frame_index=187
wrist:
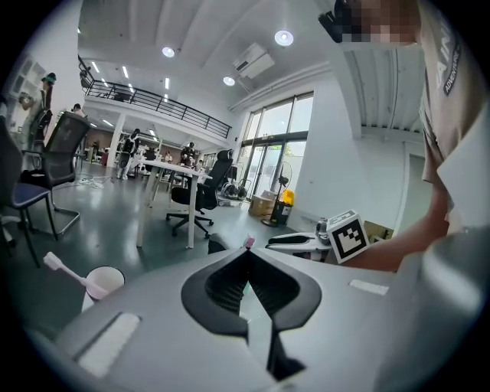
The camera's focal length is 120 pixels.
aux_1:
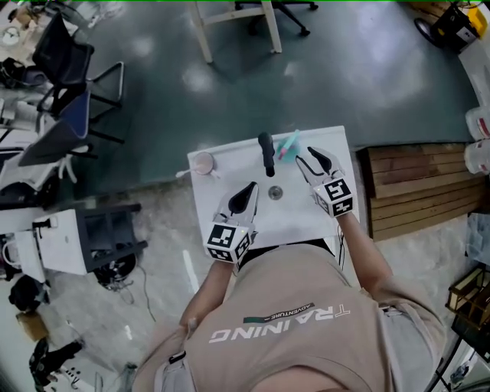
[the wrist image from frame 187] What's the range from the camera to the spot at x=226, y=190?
About 3.12 meters from the camera.

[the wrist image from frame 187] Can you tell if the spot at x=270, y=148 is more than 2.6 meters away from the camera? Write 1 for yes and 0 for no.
1

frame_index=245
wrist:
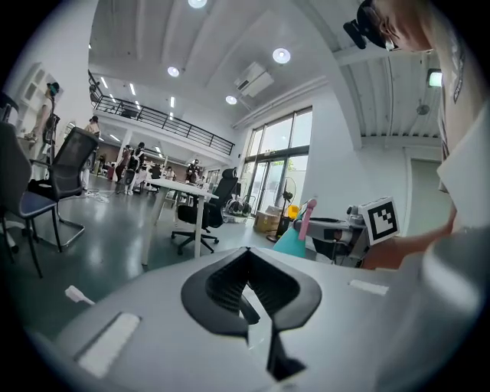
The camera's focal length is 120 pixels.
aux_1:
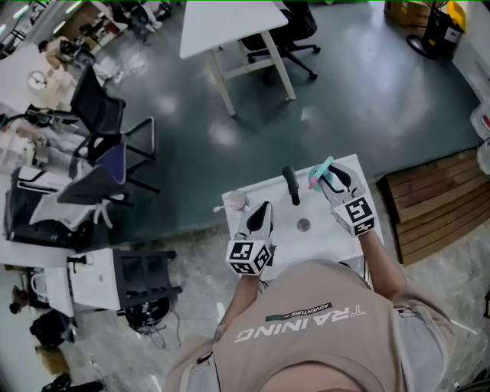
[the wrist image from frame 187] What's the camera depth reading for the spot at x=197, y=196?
Estimated at 1.19 meters.

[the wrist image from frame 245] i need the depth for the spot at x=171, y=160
Approximately 6.89 meters.

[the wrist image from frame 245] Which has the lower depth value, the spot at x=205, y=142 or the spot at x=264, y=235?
The spot at x=264, y=235 is nearer the lens.

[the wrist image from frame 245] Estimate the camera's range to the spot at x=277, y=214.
Somewhere near 3.16 meters.

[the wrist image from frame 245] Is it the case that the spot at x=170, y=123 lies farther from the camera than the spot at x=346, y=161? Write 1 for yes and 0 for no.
1

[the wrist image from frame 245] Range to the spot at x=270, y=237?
2.52 meters from the camera.

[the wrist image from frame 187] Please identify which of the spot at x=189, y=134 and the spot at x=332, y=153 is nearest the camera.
Should be the spot at x=332, y=153.

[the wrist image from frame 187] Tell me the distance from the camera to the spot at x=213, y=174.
Estimated at 1.50 meters.

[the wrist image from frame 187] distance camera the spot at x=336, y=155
2.11 meters, roughly.

